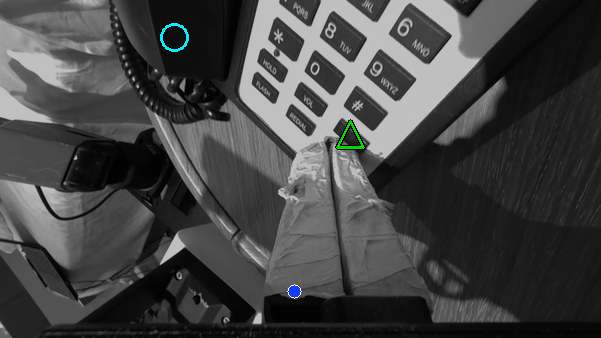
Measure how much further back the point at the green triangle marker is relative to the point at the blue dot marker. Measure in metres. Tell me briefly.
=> Around 0.045 metres deeper.
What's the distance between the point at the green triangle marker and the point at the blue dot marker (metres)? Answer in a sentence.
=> My estimate is 0.065 metres.
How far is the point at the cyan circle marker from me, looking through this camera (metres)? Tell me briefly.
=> 0.127 metres or so.
